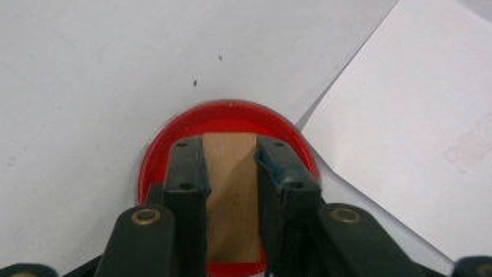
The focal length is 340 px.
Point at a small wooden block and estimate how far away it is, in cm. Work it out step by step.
Pixel: (233, 238)
Opposite edges: (229, 135), (233, 262)
Size in the image = √((233 - 229)² + (262 - 135)²) = 127 px
Real size ≈ 3.9 cm
Depth = focal length × real size / size in the image = 340 × 3.9 / 127 = 10.4 cm
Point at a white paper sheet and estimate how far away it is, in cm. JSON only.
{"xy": [423, 128], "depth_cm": 15.8}
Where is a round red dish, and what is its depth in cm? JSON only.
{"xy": [228, 115], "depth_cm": 15.1}
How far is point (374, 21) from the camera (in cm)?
16.8
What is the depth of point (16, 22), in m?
0.179
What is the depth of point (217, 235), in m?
0.102
